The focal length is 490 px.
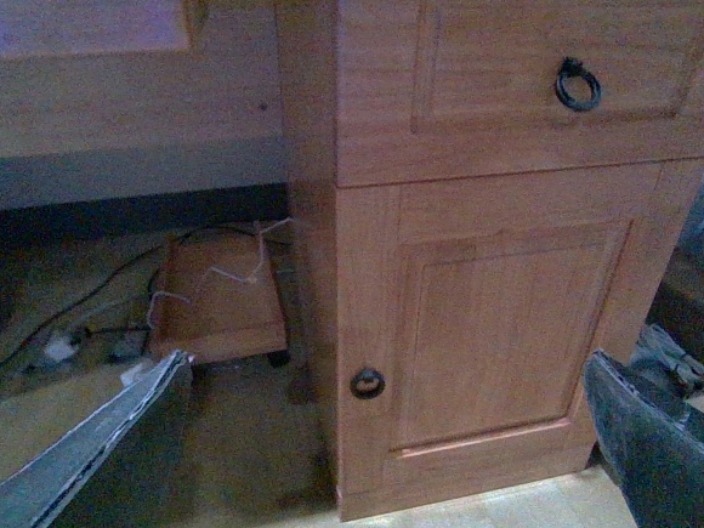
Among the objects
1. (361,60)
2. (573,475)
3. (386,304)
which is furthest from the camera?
(573,475)

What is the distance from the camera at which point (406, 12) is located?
1.163 feet

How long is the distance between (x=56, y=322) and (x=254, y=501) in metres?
0.57

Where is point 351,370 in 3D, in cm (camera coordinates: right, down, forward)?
(-0.1, 11.6, 52.7)

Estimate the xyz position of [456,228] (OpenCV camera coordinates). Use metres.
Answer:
(0.100, -0.034, 0.465)

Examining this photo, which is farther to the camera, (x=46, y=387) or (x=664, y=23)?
(x=46, y=387)

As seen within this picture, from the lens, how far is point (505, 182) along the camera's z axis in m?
0.45

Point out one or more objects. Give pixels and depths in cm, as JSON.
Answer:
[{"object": "cabinet door", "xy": [500, 306], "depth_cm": 53.9}]

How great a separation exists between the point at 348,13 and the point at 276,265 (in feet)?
2.45

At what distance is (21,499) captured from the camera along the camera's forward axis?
62mm

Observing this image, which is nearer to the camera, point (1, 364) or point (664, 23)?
point (664, 23)

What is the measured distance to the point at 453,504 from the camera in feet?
2.22

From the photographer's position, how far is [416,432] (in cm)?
62.0

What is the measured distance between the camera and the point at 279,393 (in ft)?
2.72

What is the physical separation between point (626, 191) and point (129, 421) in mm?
527

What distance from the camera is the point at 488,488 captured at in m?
0.69

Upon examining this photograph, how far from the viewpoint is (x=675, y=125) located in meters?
0.46

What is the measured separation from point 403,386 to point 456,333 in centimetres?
9.0
